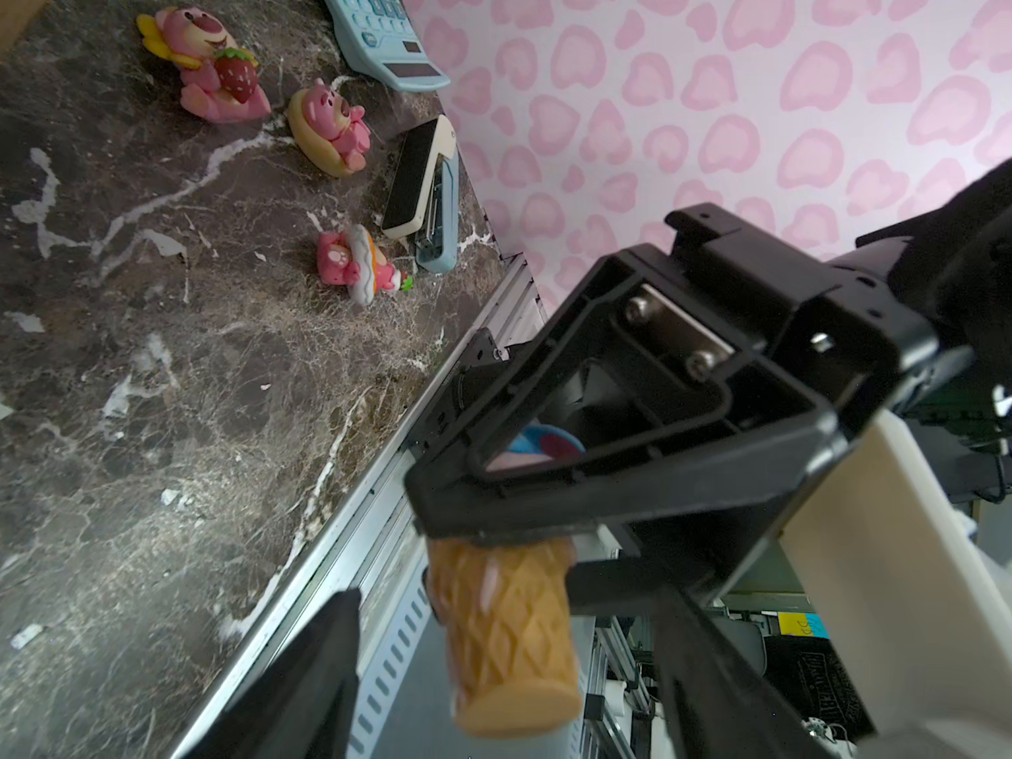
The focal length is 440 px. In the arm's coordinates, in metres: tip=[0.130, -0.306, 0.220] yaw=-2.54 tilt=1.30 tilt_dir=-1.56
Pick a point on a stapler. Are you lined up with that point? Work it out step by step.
Stapler: pixel (421, 210)
Going straight down, the gripper lands at: (45, 606)
Offset right in the image ≈ 0.139 m
Offset up in the image ≈ 0.295 m
Image right, in the arm's axes = (cos(yaw), sin(yaw)) = (cos(-2.54), sin(-2.54)) = (-0.824, -0.566)
Image up, in the arm's axes = (-sin(yaw), cos(yaw)) = (0.566, -0.824)
Move = offset right × image right + offset up × image up = 0.139 × (-0.824, -0.566) + 0.295 × (0.566, -0.824) = (0.052, -0.322) m
Target = tip + move = (0.130, -0.306) + (0.052, -0.322) = (0.182, -0.628) m
Distance to move = √(0.052² + (-0.322)²) = 0.326 m
Lined up (within 0.02 m)? 0.326 ≥ 0.02, so no
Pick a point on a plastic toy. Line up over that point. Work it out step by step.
Plastic toy: pixel (189, 37)
Going straight down, the gripper lands at: (45, 606)
Offset right in the image ≈ -0.045 m (measured in the arm's xy plane; from this camera angle, the point appears right of the landing spot)
Offset up in the image ≈ 0.261 m
Image right, in the arm's axes = (cos(yaw), sin(yaw)) = (cos(-2.54), sin(-2.54)) = (-0.824, -0.566)
Image up, in the arm's axes = (-sin(yaw), cos(yaw)) = (0.566, -0.824)
Move = offset right × image right + offset up × image up = -0.045 × (-0.824, -0.566) + 0.261 × (0.566, -0.824) = (0.185, -0.190) m
Target = tip + move = (0.130, -0.306) + (0.185, -0.190) = (0.315, -0.496) m
Distance to move = √(0.185² + (-0.190)²) = 0.265 m
Already lined up (within 0.02 m)? 0.265 ≥ 0.02, so no
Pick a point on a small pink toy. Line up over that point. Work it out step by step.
Small pink toy: pixel (355, 266)
Going straight down, the gripper lands at: (45, 606)
Offset right in the image ≈ 0.083 m
Offset up in the image ≈ 0.200 m
Image right, in the arm's axes = (cos(yaw), sin(yaw)) = (cos(-2.54), sin(-2.54)) = (-0.824, -0.566)
Image up, in the arm's axes = (-sin(yaw), cos(yaw)) = (0.566, -0.824)
Move = offset right × image right + offset up × image up = 0.083 × (-0.824, -0.566) + 0.200 × (0.566, -0.824) = (0.045, -0.212) m
Target = tip + move = (0.130, -0.306) + (0.045, -0.212) = (0.175, -0.518) m
Distance to move = √(0.045² + (-0.212)²) = 0.217 m
Already lined up (within 0.02 m)? 0.217 ≥ 0.02, so no
